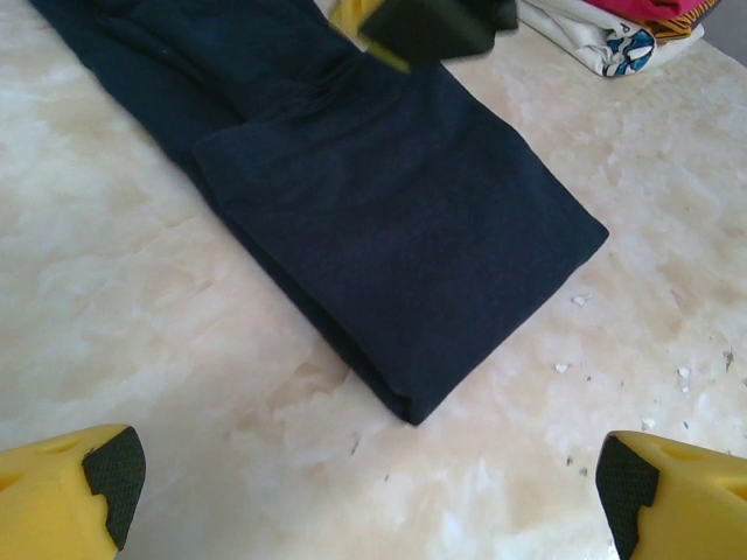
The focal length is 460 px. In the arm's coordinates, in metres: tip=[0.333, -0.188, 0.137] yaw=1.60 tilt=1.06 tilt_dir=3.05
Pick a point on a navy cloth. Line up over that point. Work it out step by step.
Navy cloth: pixel (403, 215)
Spot straight below the gripper: (307, 523)
Offset right in the image ≈ 0.042 m
Offset up in the image ≈ 0.159 m
Image right, in the arm's axes = (cos(yaw), sin(yaw)) = (cos(1.60), sin(1.60)) = (-0.029, 1.000)
Image up, in the arm's axes = (-sin(yaw), cos(yaw)) = (-1.000, -0.029)
Move = offset right × image right + offset up × image up = 0.042 × (-0.029, 1.000) + 0.159 × (-1.000, -0.029) = (-0.160, 0.037) m
Goal = tip + move = (0.333, -0.188) + (-0.160, 0.037) = (0.173, -0.151) m
Length of the move = √((-0.160)² + 0.037²) = 0.164 m
Lined up already (within 0.02 m)? 0.164 ≥ 0.02, so no
